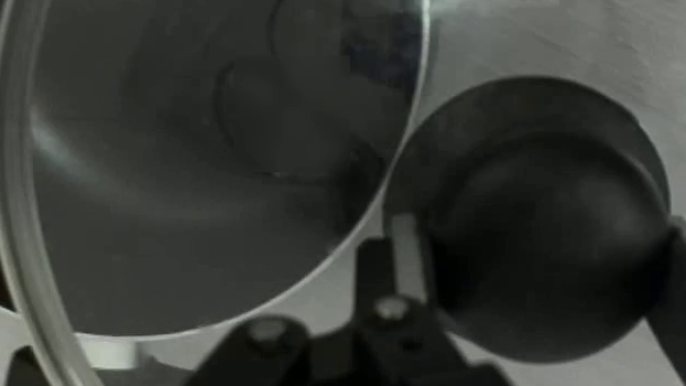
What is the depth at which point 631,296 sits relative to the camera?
153 mm

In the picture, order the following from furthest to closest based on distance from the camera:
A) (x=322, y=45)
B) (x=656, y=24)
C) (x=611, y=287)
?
(x=656, y=24)
(x=322, y=45)
(x=611, y=287)

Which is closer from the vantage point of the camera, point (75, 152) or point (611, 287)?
point (611, 287)

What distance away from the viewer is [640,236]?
0.151 meters

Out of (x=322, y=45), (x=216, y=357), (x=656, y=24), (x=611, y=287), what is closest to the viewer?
(x=216, y=357)

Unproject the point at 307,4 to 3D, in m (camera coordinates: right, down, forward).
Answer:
(-0.009, -0.046, 0.199)

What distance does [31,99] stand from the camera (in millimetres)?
209

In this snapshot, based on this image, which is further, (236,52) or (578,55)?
(578,55)

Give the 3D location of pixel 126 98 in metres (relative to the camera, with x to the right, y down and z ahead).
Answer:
(-0.055, -0.024, 0.209)

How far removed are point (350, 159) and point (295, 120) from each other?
0.056ft

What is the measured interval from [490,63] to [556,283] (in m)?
0.235

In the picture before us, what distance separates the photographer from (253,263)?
0.724 ft

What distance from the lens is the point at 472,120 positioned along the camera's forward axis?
168 millimetres

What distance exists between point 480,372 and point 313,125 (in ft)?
0.374

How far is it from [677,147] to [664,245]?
23.1 cm

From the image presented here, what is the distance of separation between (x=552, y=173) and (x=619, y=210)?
14mm

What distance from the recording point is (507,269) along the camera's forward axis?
6.05 inches

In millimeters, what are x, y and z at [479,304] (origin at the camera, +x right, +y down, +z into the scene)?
(27, 22, 156)

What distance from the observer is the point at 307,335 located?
0.391 ft

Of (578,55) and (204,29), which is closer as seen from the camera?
(204,29)

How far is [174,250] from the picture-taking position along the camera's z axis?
0.219 metres

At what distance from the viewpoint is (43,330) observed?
0.716 ft

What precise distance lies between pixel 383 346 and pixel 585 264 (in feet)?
0.176
